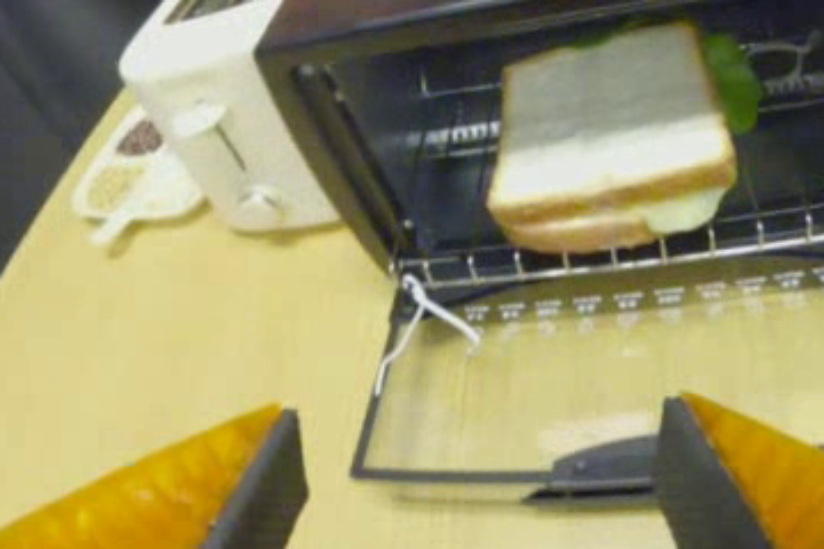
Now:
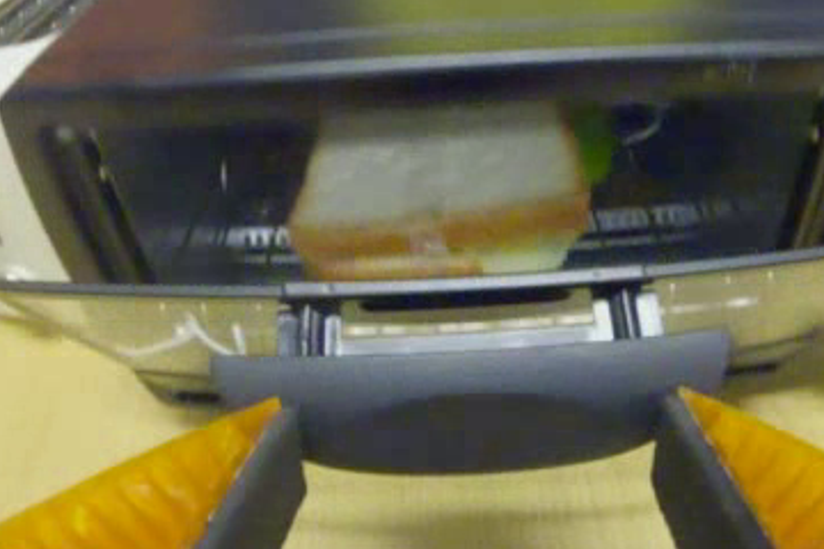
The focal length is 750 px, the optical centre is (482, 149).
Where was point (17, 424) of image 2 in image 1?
[273, 323]
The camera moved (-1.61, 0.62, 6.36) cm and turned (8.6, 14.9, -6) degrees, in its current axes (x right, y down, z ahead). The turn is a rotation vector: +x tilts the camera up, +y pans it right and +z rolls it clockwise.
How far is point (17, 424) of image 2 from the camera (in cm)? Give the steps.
Same point in image 1: (273, 323)
Lens distortion: too large to triangulate
Depth by eye ~ 26.7 cm
